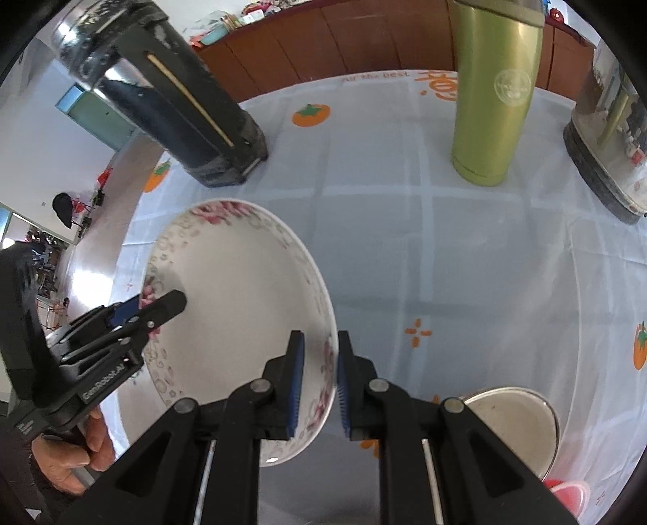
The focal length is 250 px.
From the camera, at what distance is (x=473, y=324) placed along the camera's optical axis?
155mm

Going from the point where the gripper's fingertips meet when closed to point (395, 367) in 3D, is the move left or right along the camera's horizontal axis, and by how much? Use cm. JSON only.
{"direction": "right", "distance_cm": 5.7}

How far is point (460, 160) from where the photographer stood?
0.179m

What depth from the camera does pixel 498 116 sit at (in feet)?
0.359

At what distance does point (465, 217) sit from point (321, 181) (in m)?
0.145

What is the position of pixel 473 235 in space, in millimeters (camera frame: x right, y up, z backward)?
(130, 34, -173)

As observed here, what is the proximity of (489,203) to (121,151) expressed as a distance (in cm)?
627.2

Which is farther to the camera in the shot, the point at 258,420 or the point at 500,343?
the point at 500,343

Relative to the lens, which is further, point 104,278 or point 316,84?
point 104,278

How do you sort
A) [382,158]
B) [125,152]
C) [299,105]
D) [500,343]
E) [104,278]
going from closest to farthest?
[500,343]
[382,158]
[299,105]
[104,278]
[125,152]

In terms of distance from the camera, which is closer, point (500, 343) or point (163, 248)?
point (500, 343)

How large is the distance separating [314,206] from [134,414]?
0.375m

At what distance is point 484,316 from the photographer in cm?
15.3

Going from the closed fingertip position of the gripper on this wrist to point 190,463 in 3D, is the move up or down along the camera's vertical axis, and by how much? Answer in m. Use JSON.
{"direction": "down", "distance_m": 0.018}

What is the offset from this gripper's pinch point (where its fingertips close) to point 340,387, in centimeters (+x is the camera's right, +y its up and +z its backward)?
(0.9, -0.7, 3.8)

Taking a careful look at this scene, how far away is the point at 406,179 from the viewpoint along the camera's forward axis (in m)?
0.209

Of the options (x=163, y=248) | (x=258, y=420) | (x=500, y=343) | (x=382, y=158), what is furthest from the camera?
(x=382, y=158)

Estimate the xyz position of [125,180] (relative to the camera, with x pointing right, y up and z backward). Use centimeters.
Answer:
(-291.7, 146.6, -273.9)

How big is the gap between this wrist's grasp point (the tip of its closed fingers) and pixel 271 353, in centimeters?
3.7

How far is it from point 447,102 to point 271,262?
0.952 ft

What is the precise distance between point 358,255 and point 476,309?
0.107 metres

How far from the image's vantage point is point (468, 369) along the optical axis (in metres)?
0.147

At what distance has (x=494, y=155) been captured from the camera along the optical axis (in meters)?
0.145

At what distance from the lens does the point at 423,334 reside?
0.167 m

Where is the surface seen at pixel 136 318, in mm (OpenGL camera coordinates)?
(-120, -28, -132)

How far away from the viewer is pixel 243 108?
35.9 cm

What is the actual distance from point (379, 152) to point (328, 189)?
0.227ft
